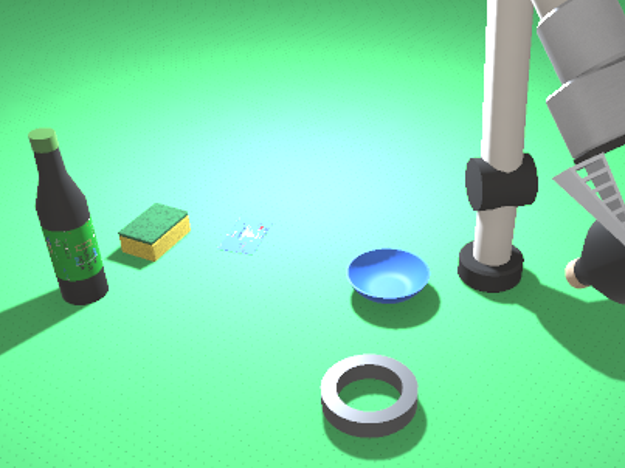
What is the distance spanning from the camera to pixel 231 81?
1667 mm

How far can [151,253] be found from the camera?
1.158 metres

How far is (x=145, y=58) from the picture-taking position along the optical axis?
1.770 meters

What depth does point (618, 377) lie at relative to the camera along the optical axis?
937mm

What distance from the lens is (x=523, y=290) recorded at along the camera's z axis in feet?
3.554
